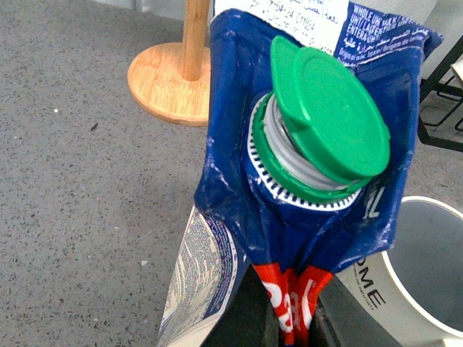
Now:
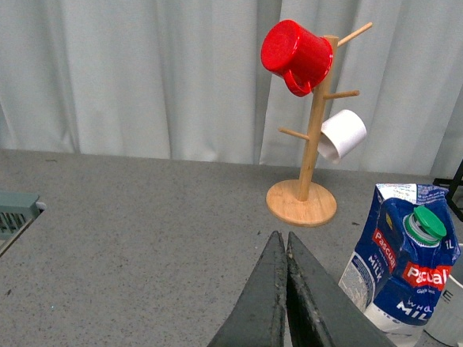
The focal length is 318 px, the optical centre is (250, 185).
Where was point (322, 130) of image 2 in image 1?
out of view
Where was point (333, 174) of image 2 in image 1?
hidden
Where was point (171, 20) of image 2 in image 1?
out of view
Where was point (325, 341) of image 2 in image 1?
on the gripper
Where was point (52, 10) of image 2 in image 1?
out of view
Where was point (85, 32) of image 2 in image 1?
out of view
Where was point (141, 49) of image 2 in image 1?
out of view
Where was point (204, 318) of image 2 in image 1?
out of view
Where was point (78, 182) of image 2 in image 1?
out of view
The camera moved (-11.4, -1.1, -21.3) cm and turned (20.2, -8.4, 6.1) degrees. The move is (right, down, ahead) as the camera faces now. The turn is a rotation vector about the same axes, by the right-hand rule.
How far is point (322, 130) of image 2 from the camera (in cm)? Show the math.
In image 1: out of view, so can't triangulate
Depth ≈ 50.7 cm
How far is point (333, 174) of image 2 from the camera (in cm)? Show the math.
In image 1: hidden, so can't triangulate
Depth ≈ 69.3 cm
